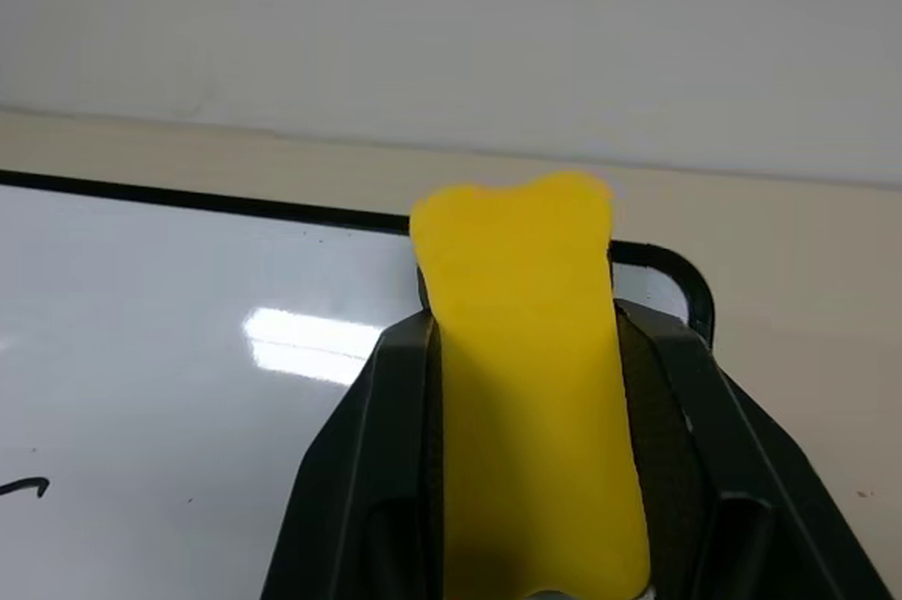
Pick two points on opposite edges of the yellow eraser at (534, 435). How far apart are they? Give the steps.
Actual size ≈ 6.3 cm
Edge pixels: (511, 187), (549, 589)
Size in pixels = √((549 - 511)² + (589 - 187)²) = 404 px
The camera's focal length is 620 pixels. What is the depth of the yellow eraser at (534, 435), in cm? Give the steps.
Depth = focal length × actual size / size in pixels = 620 × 6.3 / 404 = 9.7 cm
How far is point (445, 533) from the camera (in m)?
0.085
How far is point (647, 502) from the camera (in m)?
0.082
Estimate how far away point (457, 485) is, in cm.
8.7
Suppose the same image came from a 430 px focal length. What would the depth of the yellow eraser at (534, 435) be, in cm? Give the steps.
Depth = focal length × actual size / size in pixels = 430 × 6.3 / 404 = 6.7 cm
